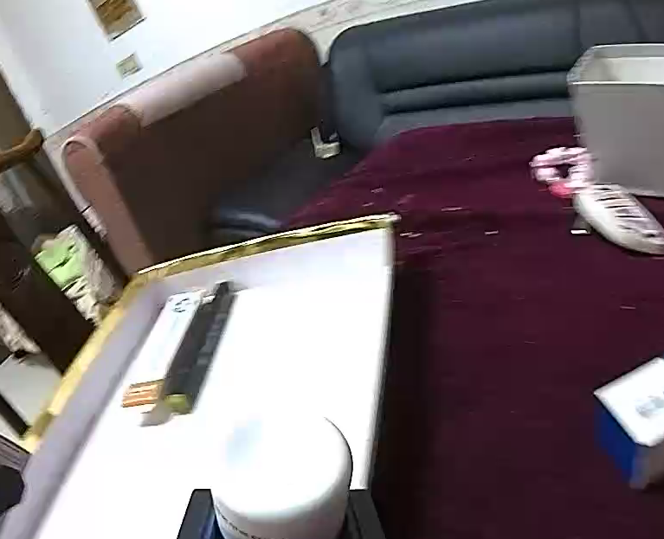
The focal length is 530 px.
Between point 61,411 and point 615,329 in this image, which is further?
point 61,411

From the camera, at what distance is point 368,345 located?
0.343m

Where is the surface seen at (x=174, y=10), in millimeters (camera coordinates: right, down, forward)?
(-626, -1139, 2031)

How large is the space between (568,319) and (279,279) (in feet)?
0.772

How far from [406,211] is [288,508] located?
0.437 metres

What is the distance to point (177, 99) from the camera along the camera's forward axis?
1367mm

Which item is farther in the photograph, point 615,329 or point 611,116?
point 611,116

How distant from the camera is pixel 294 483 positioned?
3.42 inches

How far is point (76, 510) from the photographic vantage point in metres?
0.280

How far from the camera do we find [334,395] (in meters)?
0.310

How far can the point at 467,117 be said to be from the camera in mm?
1385

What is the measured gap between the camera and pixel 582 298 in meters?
0.318

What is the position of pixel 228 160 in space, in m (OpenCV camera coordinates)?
(-0.293, -0.323, 1.512)

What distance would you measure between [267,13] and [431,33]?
0.733 metres

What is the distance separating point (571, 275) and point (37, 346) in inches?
33.60

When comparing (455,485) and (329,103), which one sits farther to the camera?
(329,103)

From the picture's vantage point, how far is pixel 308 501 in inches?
3.31

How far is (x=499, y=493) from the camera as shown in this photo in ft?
0.718

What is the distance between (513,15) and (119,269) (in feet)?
3.907

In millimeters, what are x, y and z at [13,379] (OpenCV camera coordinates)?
(-1614, 504, 2323)

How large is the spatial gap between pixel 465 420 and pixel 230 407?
0.489 feet

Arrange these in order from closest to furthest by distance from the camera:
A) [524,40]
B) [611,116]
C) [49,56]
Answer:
[611,116]
[524,40]
[49,56]

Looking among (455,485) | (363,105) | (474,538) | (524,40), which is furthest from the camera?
(363,105)
